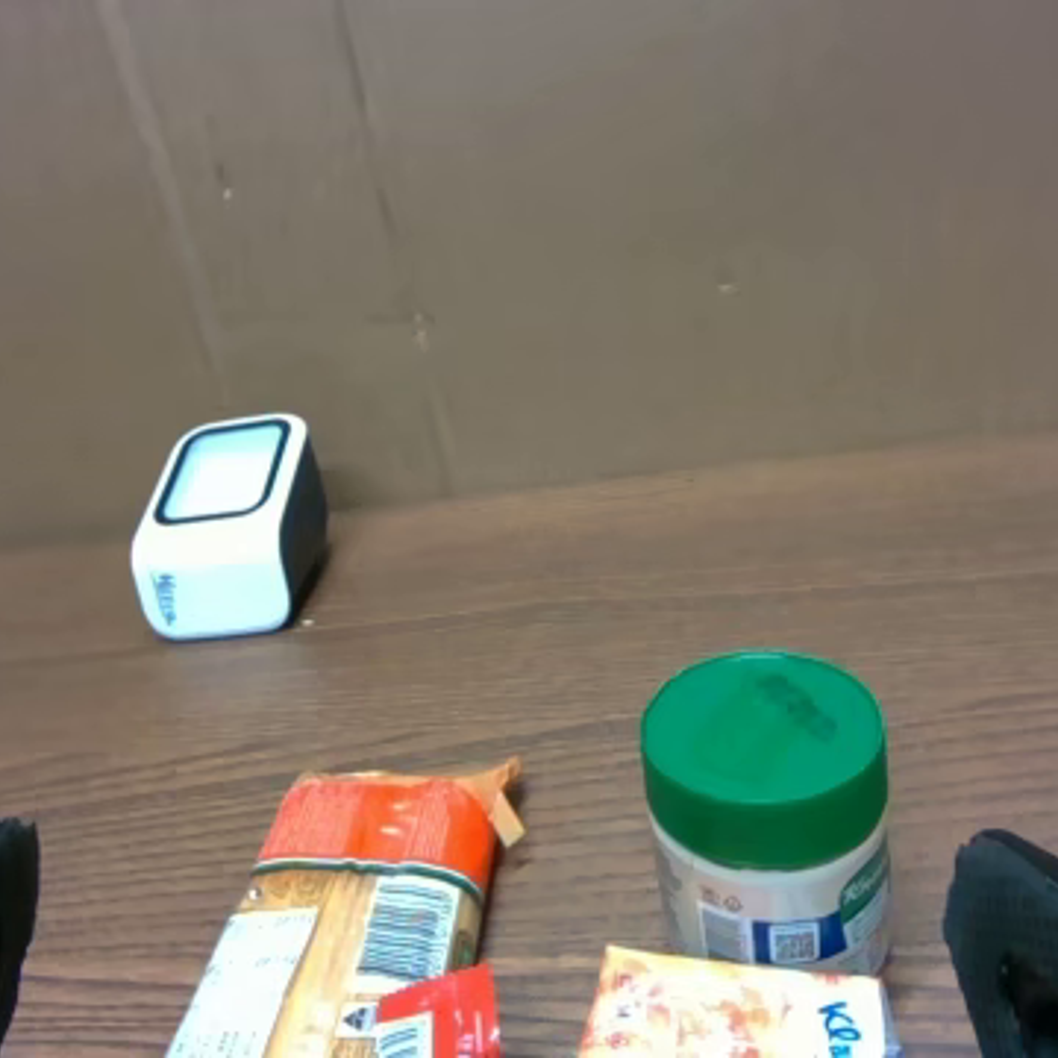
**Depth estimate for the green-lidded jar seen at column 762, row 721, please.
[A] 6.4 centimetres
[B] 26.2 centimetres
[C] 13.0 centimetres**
B

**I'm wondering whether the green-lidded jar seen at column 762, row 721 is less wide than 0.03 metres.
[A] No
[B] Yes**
A

